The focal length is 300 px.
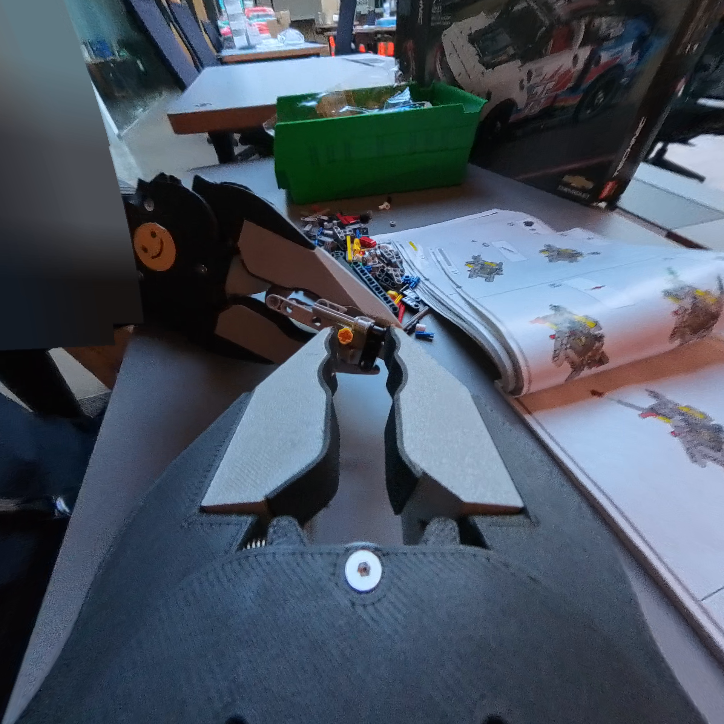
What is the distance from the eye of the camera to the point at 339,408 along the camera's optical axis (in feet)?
0.724

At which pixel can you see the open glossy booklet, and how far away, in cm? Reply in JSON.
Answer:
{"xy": [568, 305], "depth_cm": 21.9}

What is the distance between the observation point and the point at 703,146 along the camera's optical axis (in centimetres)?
215.4

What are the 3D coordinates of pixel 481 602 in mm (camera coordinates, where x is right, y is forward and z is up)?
(18, 46, -37)

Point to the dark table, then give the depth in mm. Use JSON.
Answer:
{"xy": [176, 391], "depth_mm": 239}

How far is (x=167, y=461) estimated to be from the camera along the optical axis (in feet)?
0.658

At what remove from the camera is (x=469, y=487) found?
6.7cm

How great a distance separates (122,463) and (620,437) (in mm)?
321

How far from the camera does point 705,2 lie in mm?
276

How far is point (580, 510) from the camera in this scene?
0.063 meters

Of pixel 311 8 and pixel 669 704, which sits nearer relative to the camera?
pixel 669 704

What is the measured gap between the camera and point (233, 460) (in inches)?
2.86

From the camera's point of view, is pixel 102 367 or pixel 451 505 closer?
pixel 451 505

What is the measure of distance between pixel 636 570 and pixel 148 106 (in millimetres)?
6683

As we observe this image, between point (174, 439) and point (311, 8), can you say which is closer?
point (174, 439)

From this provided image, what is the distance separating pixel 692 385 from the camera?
0.210 metres

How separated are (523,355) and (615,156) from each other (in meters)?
0.354

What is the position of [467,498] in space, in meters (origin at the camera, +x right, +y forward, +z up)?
(0.022, 0.065, -0.029)

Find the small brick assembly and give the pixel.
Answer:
(344, 333)

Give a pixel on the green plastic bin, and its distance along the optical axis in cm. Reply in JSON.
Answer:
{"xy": [372, 152], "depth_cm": 42.2}

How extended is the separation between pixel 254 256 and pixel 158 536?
142mm
